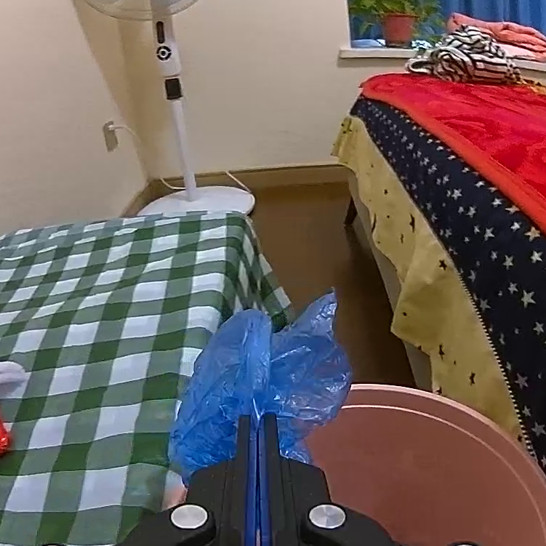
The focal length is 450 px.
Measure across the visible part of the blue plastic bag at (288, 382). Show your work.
Real span ≈ 6.0 cm
Opposite edges: (179, 406), (351, 369)
Apparent span = √((351 − 179)² + (406 − 369)²) = 176 px
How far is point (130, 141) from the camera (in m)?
1.418
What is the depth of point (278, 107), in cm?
143.0
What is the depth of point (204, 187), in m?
1.522
